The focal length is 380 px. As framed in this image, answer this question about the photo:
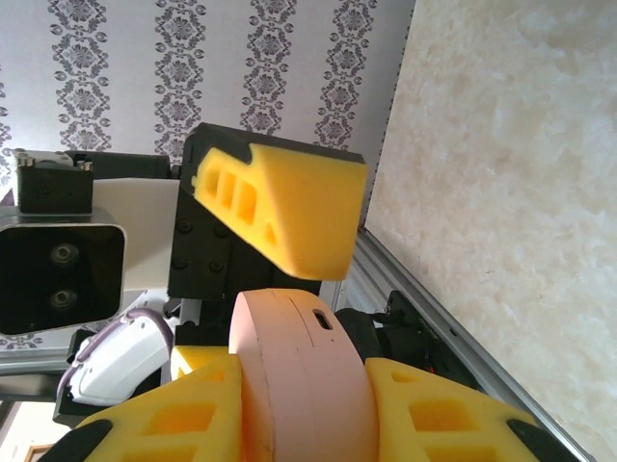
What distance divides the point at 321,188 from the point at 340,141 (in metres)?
0.63

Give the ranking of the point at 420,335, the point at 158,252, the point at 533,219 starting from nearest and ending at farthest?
the point at 158,252, the point at 533,219, the point at 420,335

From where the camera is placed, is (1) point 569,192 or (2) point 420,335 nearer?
(1) point 569,192

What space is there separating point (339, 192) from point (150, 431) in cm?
6.8

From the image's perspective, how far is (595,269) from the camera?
0.30m

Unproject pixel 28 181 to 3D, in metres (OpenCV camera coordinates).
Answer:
(-0.099, -0.019, 0.133)

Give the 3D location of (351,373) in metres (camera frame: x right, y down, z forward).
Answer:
(0.009, 0.029, 0.080)

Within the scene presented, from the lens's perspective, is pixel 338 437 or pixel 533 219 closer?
pixel 338 437

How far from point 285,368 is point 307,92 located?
63.7 cm

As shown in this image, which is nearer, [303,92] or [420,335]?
[420,335]

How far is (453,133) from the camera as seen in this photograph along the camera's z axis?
477mm

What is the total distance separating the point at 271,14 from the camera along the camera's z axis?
590mm

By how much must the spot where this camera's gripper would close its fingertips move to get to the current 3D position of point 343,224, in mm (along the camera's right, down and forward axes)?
(9, -38, 7)

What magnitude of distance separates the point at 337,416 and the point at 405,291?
1.655 feet

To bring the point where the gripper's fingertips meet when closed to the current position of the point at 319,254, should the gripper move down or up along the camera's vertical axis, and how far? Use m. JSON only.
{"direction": "up", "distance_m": 0.030}

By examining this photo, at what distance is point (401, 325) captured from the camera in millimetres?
521

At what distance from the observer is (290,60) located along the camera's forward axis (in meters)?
0.62

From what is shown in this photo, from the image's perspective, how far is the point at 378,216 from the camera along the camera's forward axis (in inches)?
26.07

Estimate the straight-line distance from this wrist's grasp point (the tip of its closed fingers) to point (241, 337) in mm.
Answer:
20

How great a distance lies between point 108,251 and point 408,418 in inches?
4.85

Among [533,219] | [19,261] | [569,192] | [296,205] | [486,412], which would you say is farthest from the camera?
[533,219]

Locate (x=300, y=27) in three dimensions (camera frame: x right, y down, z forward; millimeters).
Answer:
(-14, -336, 608)

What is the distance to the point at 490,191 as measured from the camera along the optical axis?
0.41m

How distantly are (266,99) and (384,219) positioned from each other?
0.934 feet

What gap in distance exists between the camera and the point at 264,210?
10.1 centimetres

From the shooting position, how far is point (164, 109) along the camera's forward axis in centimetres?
60.5

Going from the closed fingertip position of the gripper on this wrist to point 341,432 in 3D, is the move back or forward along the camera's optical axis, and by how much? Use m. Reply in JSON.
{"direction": "back", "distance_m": 0.021}
